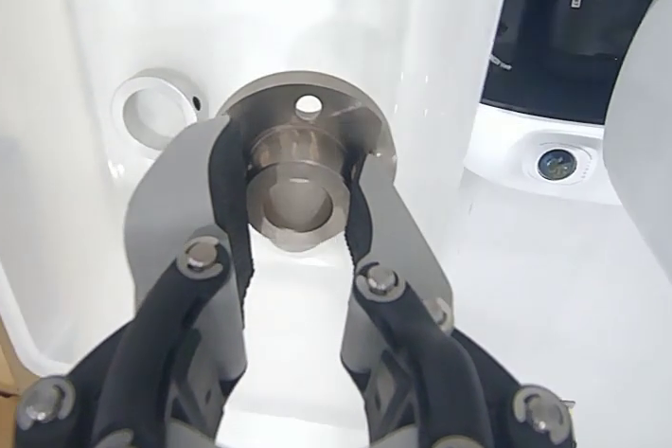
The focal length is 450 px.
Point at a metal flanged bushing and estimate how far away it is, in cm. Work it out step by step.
Pixel: (307, 130)
Opposite edges: (292, 72), (334, 234)
Size in the image = sqrt((334 - 292)**2 + (234 - 72)**2) = 167 px
Physical size ~ 4.7 cm
Depth = focal length * physical size / size in the image = 450 * 4.7 / 167 = 12.7 cm
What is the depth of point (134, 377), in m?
0.07
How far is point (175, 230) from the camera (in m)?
0.09
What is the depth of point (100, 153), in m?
0.28
